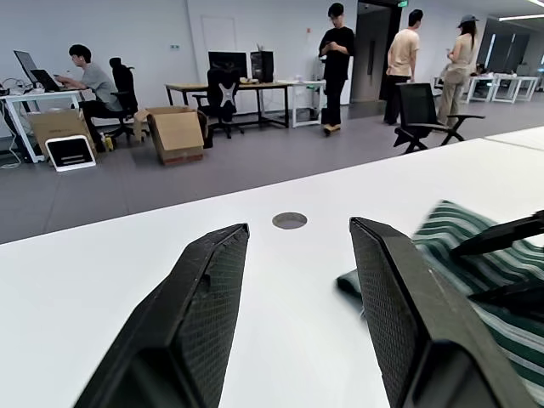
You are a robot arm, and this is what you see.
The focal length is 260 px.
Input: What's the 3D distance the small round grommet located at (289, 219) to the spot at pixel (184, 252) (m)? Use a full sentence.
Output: The real-world distance between the small round grommet located at (289, 219) and the spot at pixel (184, 252) is approximately 0.347 m.
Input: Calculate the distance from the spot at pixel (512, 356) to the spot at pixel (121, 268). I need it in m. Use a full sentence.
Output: Taking depth into account, the spot at pixel (512, 356) and the spot at pixel (121, 268) are 0.391 m apart.
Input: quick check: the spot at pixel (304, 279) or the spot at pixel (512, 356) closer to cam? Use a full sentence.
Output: Checking the spot at pixel (304, 279) against the spot at pixel (512, 356), the one with less depth is the spot at pixel (512, 356).
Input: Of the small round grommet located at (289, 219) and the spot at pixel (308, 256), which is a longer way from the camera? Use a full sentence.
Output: Seen from the camera, of the small round grommet located at (289, 219) and the spot at pixel (308, 256) the further one is the small round grommet located at (289, 219).
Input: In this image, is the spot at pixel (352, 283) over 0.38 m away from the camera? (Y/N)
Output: N
